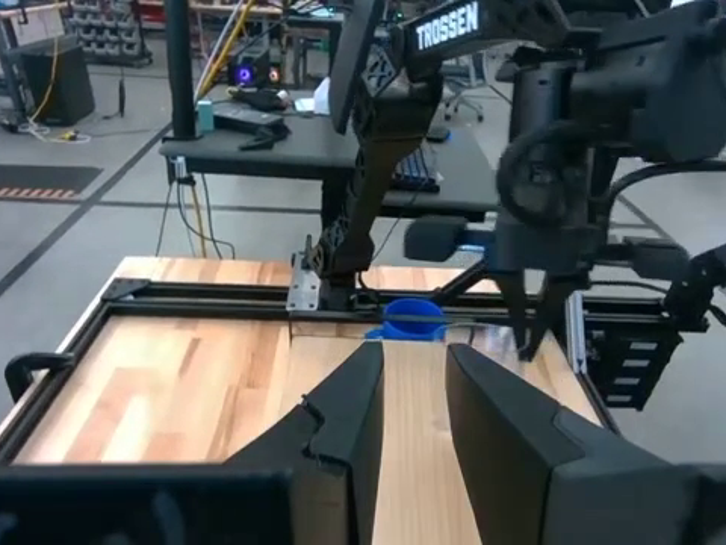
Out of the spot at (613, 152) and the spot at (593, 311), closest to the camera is the spot at (613, 152).
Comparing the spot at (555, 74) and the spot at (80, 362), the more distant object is the spot at (80, 362).
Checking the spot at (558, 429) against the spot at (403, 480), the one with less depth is the spot at (558, 429).
